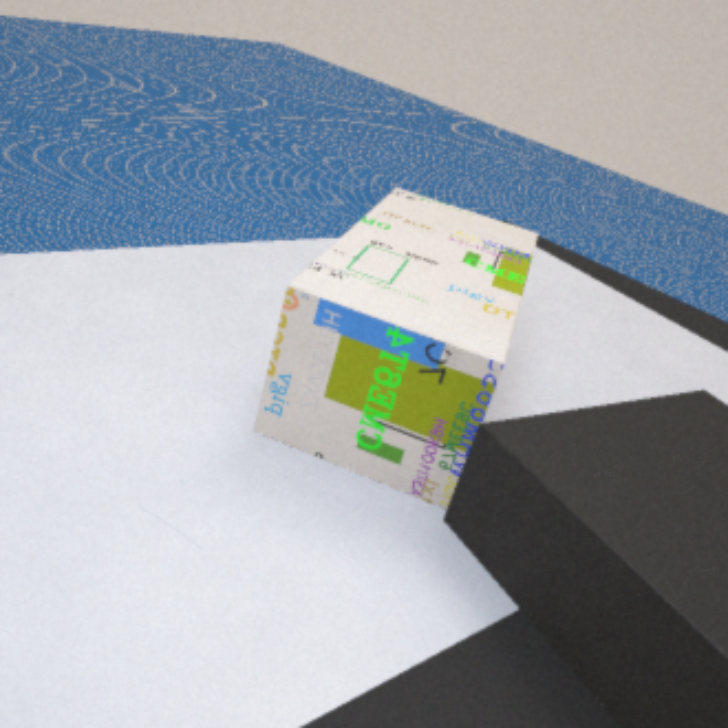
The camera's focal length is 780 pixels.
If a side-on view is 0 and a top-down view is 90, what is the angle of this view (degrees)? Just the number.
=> 28
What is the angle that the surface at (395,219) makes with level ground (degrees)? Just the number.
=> 0
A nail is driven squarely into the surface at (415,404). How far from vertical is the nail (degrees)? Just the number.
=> 90
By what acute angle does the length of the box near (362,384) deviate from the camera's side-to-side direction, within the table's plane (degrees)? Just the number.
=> 74
